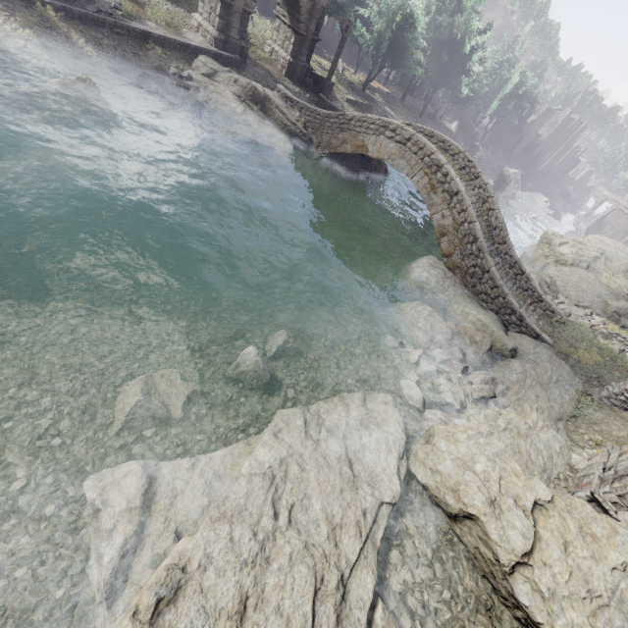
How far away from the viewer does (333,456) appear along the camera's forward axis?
22.4 ft

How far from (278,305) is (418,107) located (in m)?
52.9

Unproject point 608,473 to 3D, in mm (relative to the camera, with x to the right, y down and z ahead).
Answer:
(7608, 4114, 8102)

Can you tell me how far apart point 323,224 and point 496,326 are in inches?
365

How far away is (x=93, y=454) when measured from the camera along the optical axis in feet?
19.3

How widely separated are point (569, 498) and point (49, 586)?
28.7 ft

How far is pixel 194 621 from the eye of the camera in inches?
161

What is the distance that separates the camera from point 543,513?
5.83 meters

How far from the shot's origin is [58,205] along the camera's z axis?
32.4ft

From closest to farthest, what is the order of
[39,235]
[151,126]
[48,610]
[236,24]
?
[48,610] → [39,235] → [151,126] → [236,24]

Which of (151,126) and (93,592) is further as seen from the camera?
(151,126)

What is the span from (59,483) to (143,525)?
1.78 metres

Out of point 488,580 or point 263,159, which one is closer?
point 488,580

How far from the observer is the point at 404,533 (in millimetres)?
6523

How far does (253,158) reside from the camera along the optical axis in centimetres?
1655

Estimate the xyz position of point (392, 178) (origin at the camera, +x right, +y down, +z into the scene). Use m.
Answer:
(6.57, -11.44, 26.44)

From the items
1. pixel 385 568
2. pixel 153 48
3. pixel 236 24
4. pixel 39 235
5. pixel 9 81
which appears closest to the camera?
pixel 385 568

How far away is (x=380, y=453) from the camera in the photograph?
7352 mm

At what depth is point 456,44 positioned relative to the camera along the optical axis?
36.8m

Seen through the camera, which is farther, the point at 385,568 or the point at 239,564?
the point at 385,568

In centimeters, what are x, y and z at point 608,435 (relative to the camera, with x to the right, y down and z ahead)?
(960, 394, 1022)

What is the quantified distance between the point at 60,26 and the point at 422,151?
16.7m

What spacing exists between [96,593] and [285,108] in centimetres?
2091
